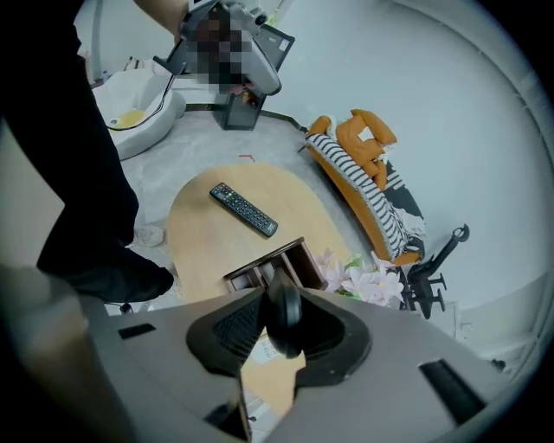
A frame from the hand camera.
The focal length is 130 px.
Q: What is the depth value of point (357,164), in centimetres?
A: The z-distance from the camera to point (357,164) is 120.6 centimetres.
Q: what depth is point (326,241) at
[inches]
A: The z-distance from the camera to point (326,241) is 16.9 inches.
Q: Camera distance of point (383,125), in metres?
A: Relative to the camera, point (383,125) sits at a depth of 0.994 metres.
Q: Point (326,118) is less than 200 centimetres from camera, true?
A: Yes.
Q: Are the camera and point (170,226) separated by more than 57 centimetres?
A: No.
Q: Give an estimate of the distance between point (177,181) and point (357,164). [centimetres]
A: The distance separating point (177,181) and point (357,164) is roughly 162.9 centimetres.
